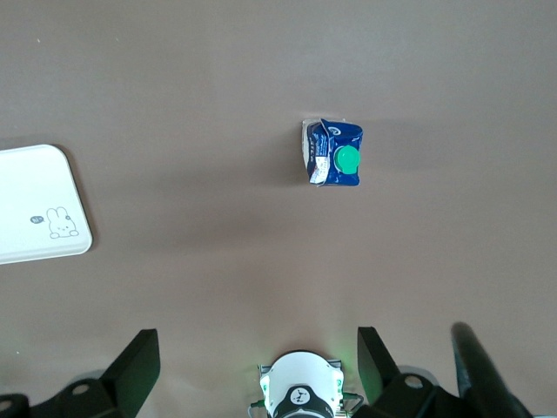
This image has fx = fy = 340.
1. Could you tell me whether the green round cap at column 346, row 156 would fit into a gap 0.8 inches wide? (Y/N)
N.
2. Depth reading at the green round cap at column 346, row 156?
Roughly 16.5 inches.
